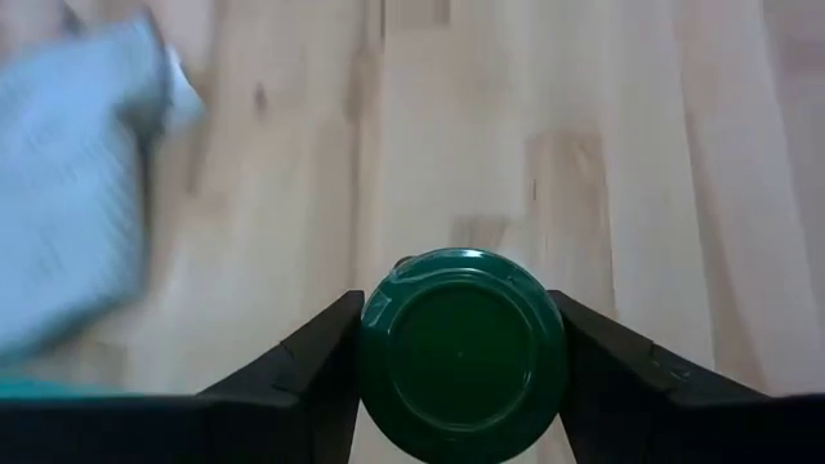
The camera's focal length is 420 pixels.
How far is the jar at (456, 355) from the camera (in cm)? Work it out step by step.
Real span ≈ 4.2 cm
Opposite edges: (360, 355), (567, 355)
Span in pixels = 567 - 360 = 207 px
Distance = focal length × real span / span in pixels = 420 × 4.2 / 207 = 8.5 cm
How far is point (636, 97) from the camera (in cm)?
23.9
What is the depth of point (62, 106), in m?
0.274
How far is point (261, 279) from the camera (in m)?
0.254
